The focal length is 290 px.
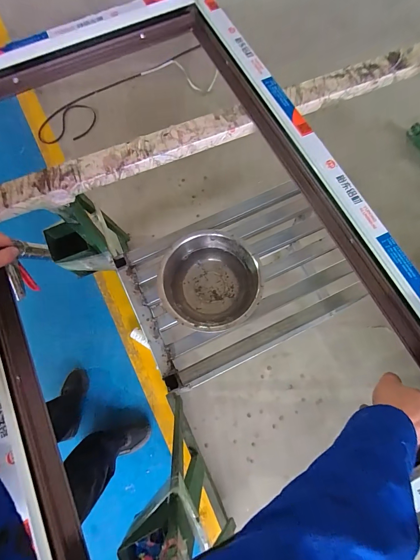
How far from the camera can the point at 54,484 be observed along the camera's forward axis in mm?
426

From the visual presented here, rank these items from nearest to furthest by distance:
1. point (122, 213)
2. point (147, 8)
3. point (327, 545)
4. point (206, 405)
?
point (327, 545) → point (147, 8) → point (206, 405) → point (122, 213)

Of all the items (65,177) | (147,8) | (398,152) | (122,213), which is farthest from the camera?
(398,152)

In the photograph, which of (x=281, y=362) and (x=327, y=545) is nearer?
(x=327, y=545)

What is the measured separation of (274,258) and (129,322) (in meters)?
0.85

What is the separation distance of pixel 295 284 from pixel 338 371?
813mm

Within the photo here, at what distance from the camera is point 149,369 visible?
4.075ft

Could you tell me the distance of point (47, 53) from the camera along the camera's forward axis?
0.64 meters

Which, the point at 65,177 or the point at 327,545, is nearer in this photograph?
the point at 327,545

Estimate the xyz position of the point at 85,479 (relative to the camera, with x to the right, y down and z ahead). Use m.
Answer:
(-0.341, 0.547, 0.791)

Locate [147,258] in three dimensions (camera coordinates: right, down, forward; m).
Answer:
(-0.142, -0.048, 0.652)

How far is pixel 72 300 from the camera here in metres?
1.35

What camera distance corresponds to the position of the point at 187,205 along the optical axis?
150.0cm

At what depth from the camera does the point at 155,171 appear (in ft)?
4.79

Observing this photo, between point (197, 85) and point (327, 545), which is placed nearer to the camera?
point (327, 545)

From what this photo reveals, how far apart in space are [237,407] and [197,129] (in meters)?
1.03

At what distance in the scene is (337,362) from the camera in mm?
1254

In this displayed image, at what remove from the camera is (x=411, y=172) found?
160.7 cm

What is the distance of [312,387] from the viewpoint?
122.2 cm

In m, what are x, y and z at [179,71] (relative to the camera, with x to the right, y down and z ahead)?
(-0.182, -1.260, 1.739)

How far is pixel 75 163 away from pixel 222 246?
34.8 cm

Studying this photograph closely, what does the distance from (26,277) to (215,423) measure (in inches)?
34.63

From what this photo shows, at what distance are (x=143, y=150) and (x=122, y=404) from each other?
1018mm
